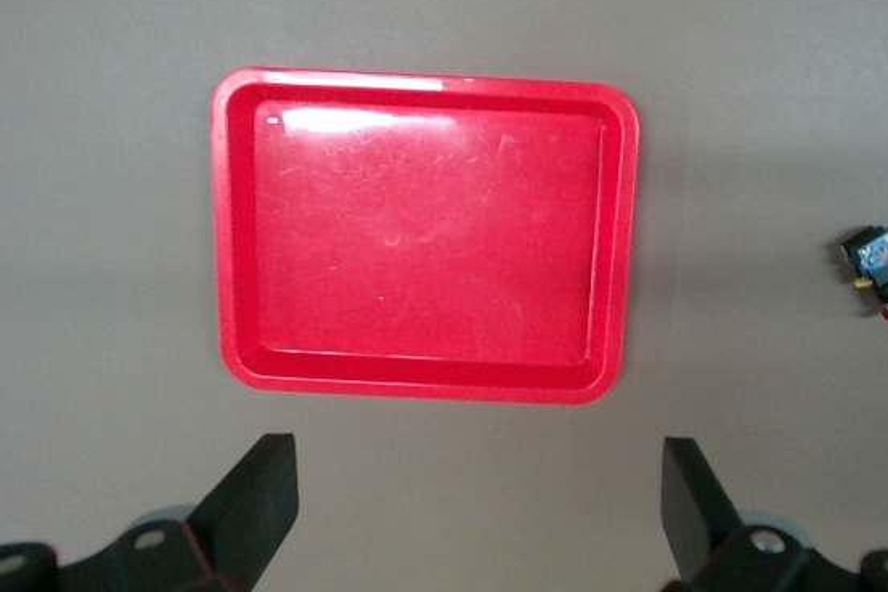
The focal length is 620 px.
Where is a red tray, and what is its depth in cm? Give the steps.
Location: (423, 231)
Endpoints: (216, 227), (628, 245)
Size in pixels = √((628 − 216)² + (245 − 227)²) = 412 px
Physical size ≈ 33.2 cm
Distance = focal length × physical size / size in pixels = 620 × 33.2 / 412 = 50.0 cm
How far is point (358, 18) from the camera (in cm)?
49.4
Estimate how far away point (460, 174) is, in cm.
51.7
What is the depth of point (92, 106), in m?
0.504
